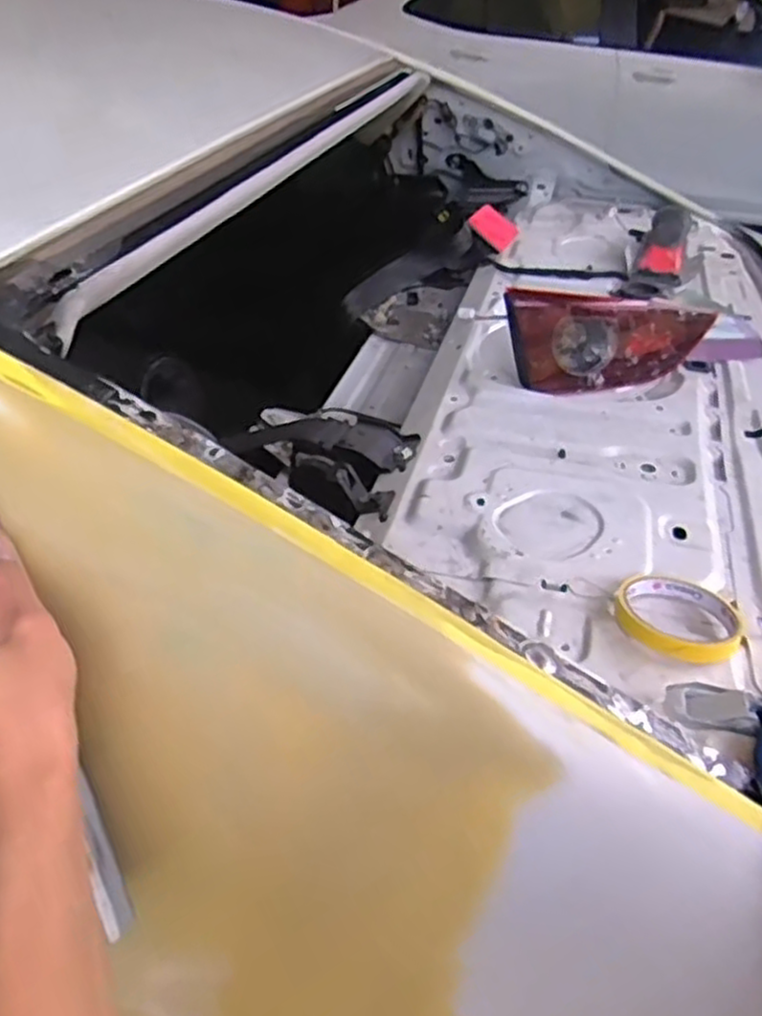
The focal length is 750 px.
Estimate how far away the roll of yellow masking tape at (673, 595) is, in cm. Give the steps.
Endpoints: (613, 595), (741, 643)
Physical size: about 9.9 cm
Size in the image = sqrt((741 - 613)^2 + (643 - 595)^2) = 137 px
Depth = focal length * physical size / size in the image = 750 * 9.9 / 137 = 54.2 cm
